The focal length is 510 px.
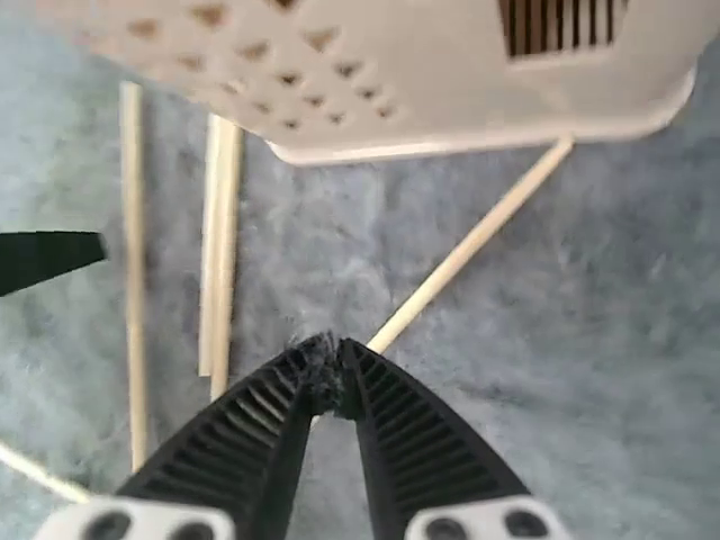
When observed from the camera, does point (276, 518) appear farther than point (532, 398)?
No

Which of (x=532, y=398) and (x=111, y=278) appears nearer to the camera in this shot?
(x=532, y=398)

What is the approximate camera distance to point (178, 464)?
0.09 meters

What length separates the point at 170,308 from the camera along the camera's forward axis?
223 mm

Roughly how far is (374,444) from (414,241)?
9.5cm

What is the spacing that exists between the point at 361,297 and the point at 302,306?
0.083 ft

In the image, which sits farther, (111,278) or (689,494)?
(111,278)

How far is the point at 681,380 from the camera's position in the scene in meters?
0.15

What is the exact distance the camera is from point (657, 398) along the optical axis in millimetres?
150

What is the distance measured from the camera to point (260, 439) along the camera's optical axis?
0.314ft

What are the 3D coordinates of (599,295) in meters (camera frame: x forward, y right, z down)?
(0.157, 0.075, 0.008)

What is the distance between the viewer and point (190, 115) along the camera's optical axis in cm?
22.2

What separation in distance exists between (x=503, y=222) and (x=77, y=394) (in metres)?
0.21

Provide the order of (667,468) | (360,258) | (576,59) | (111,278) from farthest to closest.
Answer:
(111,278), (360,258), (667,468), (576,59)

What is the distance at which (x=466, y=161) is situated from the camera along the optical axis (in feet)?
0.57

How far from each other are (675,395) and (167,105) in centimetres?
22.2

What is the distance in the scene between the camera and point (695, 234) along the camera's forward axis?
0.486 feet

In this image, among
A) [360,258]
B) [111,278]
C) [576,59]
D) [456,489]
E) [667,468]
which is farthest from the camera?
[111,278]

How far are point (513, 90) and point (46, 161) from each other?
0.765 feet

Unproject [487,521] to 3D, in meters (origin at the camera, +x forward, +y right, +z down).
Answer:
(0.074, 0.019, 0.036)

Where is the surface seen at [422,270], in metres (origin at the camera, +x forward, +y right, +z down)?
(0.179, 0.023, 0.001)

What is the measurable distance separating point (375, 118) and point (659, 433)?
12.5cm

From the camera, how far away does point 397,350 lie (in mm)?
182
